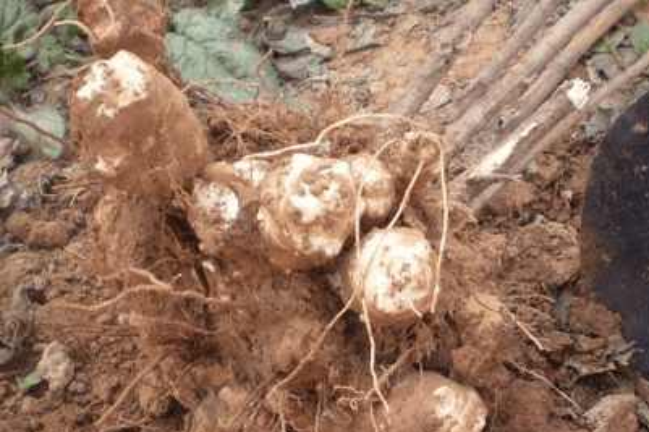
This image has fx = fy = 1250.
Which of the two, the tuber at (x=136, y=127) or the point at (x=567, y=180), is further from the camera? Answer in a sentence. Of the tuber at (x=136, y=127) and the point at (x=567, y=180), the camera is farther from the point at (x=567, y=180).
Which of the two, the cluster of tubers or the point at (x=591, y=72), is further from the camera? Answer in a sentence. Of the cluster of tubers and the point at (x=591, y=72), the camera is farther from the point at (x=591, y=72).
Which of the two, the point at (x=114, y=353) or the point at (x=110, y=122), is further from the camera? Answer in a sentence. Of the point at (x=114, y=353) and the point at (x=110, y=122), the camera is farther from the point at (x=114, y=353).
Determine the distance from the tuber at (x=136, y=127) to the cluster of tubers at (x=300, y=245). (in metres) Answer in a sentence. The segment joining the tuber at (x=136, y=127) and the cluster of tubers at (x=300, y=245) has a length of 0.092 m.
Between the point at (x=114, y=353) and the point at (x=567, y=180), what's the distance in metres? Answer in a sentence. The segment joining the point at (x=114, y=353) and the point at (x=567, y=180) has a length of 0.316 m.
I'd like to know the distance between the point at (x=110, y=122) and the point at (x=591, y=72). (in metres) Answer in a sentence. Between the point at (x=110, y=122) and the point at (x=591, y=72), the distance is 0.448 m.
